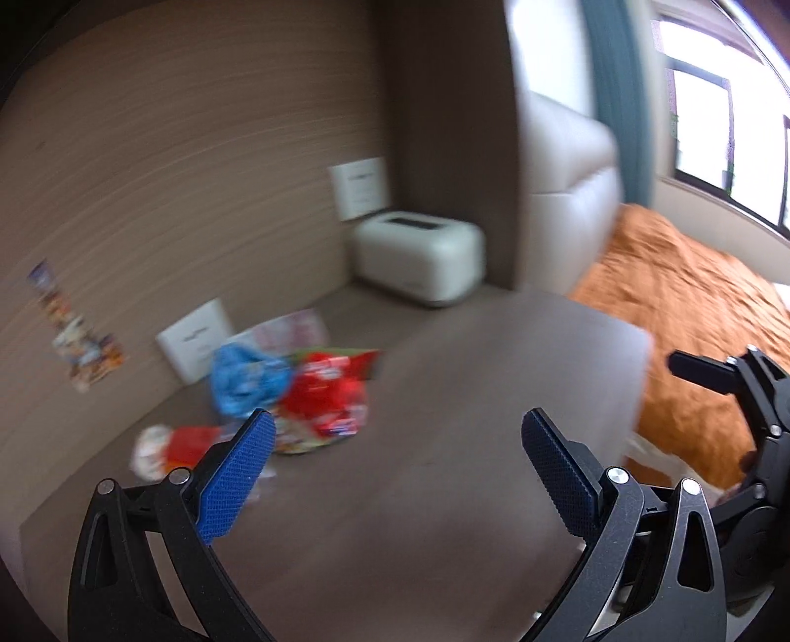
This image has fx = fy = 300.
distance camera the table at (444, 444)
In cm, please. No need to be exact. 24 cm.
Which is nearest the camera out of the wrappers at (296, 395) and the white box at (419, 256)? The wrappers.
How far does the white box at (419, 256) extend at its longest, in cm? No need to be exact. 20 cm.
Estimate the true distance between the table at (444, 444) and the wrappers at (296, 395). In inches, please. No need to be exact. 5 in.
